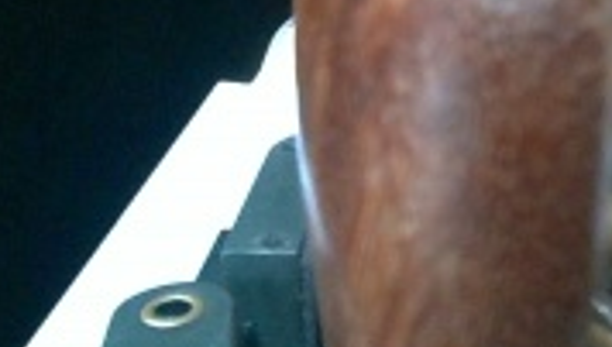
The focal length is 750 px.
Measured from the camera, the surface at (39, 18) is 45.0 inches away.
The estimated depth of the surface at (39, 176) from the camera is 47.2 inches.
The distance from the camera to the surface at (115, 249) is 19.5 inches.
